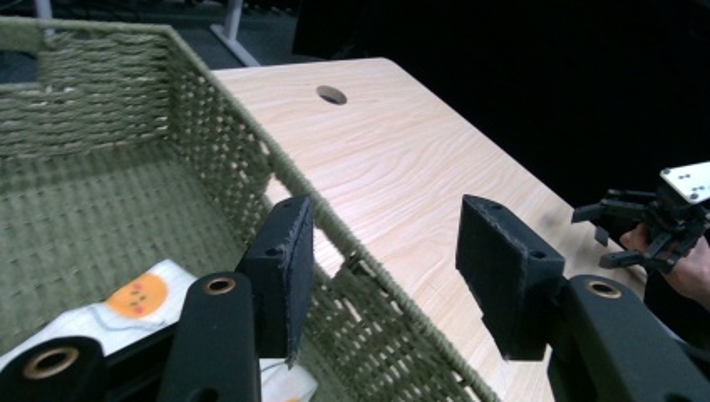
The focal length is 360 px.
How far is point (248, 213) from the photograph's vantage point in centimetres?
28.6

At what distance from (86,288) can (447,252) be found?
337mm

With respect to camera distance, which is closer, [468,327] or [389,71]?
[468,327]

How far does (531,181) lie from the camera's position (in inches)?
24.56

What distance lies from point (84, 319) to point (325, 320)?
146 millimetres

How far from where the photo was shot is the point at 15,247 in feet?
0.798

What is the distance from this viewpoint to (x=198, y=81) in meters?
0.275

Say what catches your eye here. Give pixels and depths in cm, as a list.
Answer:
- cloth (134, 305): 23.4 cm

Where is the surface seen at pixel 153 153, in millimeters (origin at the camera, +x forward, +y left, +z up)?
(339, 189, 45)

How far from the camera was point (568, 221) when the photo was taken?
1.901 feet

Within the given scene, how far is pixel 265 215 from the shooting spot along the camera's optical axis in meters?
0.268

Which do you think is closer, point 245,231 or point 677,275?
point 245,231

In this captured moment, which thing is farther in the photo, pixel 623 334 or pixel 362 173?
pixel 362 173

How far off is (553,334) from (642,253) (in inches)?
19.18

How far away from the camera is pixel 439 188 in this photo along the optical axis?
50.2 cm

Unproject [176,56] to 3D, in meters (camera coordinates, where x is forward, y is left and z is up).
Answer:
(0.290, 0.143, 0.117)

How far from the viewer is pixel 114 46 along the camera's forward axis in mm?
267

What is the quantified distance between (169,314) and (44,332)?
0.211 feet
